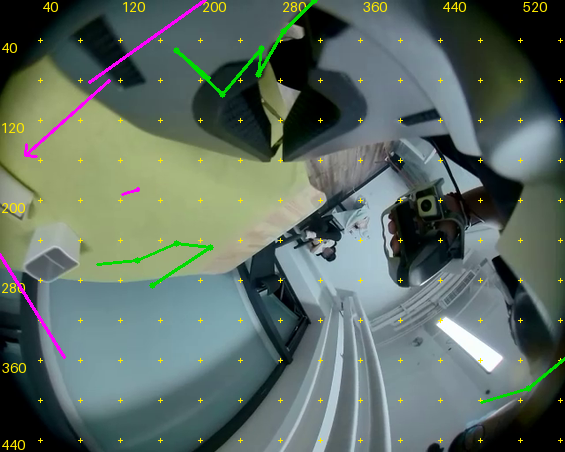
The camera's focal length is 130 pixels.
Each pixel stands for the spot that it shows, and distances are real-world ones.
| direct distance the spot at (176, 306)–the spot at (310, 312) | 1.9m. |
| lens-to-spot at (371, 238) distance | 2.4m. |
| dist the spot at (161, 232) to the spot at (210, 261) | 0.3m. |
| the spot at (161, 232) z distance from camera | 0.3m. |
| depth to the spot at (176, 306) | 0.7m. |
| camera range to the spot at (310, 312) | 1.9m. |
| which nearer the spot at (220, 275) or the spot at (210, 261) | The spot at (210, 261). |
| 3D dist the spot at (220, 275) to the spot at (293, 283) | 1.2m. |
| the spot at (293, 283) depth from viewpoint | 2.0m. |
